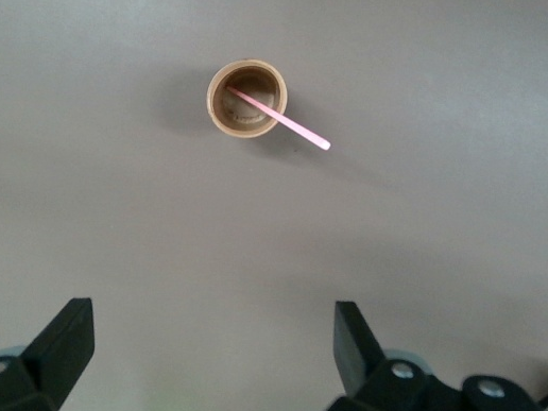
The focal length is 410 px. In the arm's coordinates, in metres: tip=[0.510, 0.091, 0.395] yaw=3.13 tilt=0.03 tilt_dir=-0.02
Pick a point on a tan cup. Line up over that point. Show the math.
Tan cup: pixel (267, 89)
Going straight down, the gripper lands at: (242, 171)
Error right in the picture ≈ 0.033 m
Error up in the picture ≈ 0.107 m
Picture right, in the arm's axes = (cos(yaw), sin(yaw)) = (cos(3.13), sin(3.13)) = (-1.000, 0.012)
Picture up, in the arm's axes = (-sin(yaw), cos(yaw)) = (-0.012, -1.000)
Move = error right × picture right + error up × picture up = 0.033 × (-1.000, 0.012) + 0.107 × (-0.012, -1.000) = (-0.034, -0.107) m
Goal = tip + move = (0.510, 0.091) + (-0.034, -0.107) = (0.476, -0.016) m
Length of the move = √((-0.034)² + (-0.107)²) = 0.112 m
Lined up already (within 0.02 m)? 0.112 ≥ 0.02, so no
